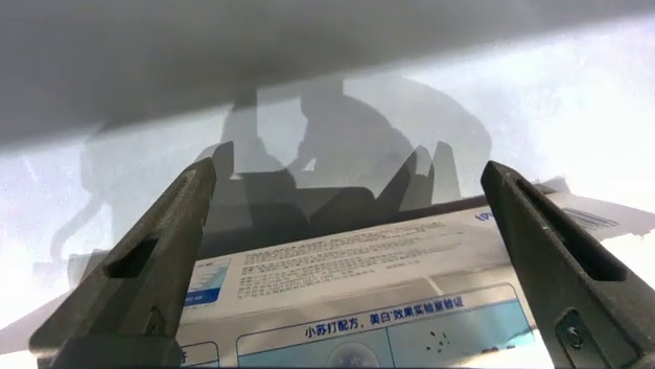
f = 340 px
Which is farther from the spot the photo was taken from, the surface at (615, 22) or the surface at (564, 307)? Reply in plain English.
Seen from the camera, of the surface at (615, 22) and the surface at (564, 307) the further one is the surface at (615, 22).

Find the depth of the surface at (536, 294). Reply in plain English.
The camera is separated from the surface at (536, 294) by 9.3 cm.

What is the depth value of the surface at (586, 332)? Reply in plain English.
Looking through the camera, the surface at (586, 332) is about 7.4 cm away.

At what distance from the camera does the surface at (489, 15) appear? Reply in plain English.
In this image, the depth of the surface at (489, 15) is roughly 16.2 cm.

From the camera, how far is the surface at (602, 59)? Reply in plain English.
From the lens, the surface at (602, 59) is about 16.7 cm away.

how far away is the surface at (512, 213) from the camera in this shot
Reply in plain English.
From the lens, the surface at (512, 213) is about 10.5 cm away.

